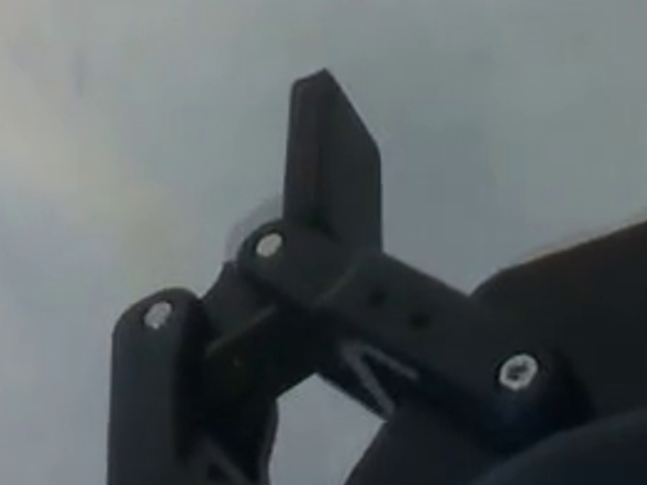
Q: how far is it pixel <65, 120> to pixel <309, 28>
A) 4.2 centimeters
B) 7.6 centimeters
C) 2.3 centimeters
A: B
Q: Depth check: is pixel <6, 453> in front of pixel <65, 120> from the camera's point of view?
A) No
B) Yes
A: A
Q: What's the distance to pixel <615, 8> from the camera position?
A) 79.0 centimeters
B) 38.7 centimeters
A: B
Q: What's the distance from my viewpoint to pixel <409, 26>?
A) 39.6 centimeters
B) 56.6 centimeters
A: A
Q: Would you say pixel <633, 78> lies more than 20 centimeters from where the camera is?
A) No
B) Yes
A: B
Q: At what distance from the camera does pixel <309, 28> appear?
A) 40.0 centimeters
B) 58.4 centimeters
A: A
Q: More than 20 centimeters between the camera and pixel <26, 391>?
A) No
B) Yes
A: B
